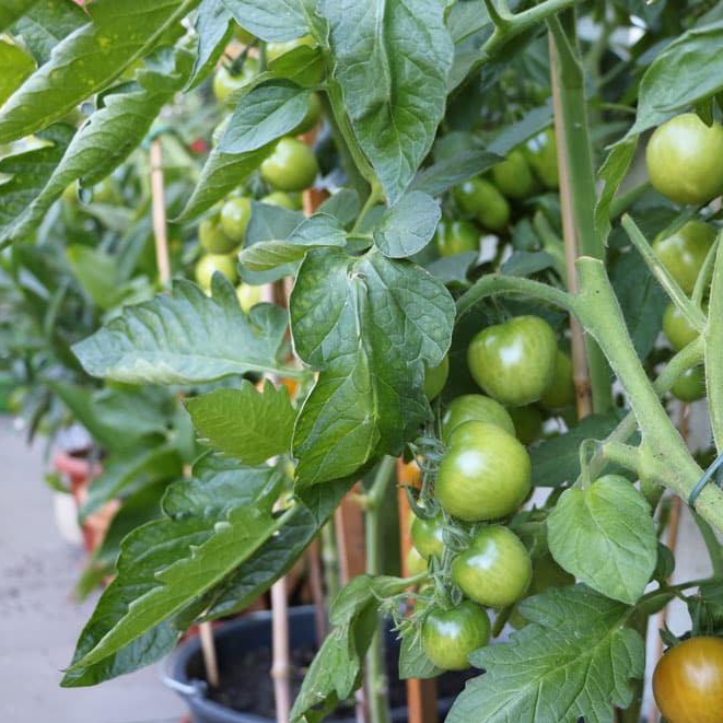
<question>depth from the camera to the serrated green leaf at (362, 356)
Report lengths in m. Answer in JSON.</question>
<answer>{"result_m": 0.560}</answer>
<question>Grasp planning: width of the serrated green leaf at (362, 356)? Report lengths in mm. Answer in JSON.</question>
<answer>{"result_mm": 56}</answer>
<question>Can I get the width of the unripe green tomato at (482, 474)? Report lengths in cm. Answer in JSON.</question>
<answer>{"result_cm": 3.8}</answer>
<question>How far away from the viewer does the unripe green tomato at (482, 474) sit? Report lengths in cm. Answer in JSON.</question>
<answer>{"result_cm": 58.4}</answer>
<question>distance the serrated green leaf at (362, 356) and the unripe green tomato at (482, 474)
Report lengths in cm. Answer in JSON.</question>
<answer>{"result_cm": 7.1}</answer>
